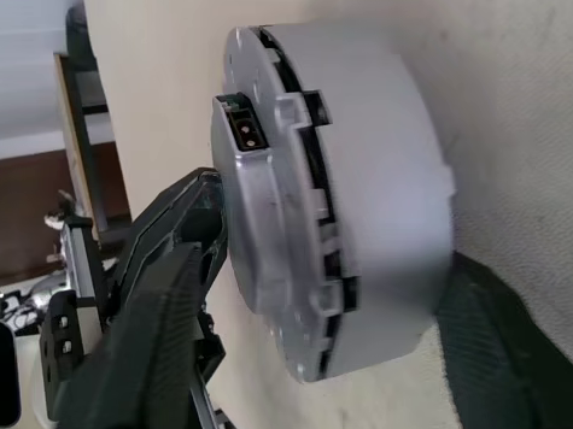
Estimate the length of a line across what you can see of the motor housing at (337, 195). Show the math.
True span: about 7.4 cm
Opposite edges: (307, 26), (368, 365)
Span in the image = sqrt((368 - 307)^2 + (365 - 26)^2) = 344 px
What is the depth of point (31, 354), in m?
0.167
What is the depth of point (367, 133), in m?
0.088
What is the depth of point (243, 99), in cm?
10.8
